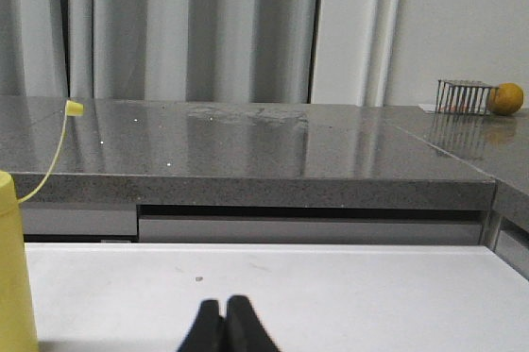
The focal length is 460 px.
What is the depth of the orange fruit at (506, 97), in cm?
99.2
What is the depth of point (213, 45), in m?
1.167
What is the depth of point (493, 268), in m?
0.570
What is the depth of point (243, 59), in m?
1.162
